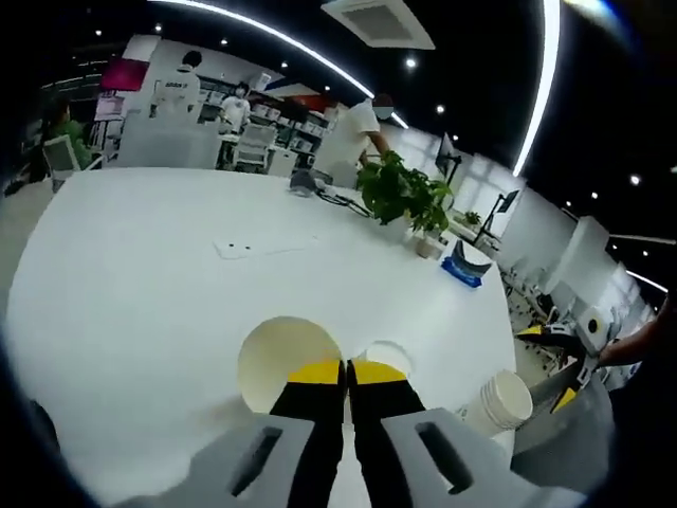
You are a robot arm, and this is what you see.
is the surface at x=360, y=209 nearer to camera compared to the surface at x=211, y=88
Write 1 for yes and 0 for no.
1
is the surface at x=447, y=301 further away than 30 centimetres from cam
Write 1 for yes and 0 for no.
1
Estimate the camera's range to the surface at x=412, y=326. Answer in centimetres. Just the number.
39.3
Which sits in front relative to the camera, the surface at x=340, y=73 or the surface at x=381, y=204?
surface at x=381, y=204
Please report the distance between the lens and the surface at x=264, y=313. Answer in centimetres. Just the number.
28.8
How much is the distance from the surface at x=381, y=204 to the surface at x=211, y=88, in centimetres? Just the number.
477.8
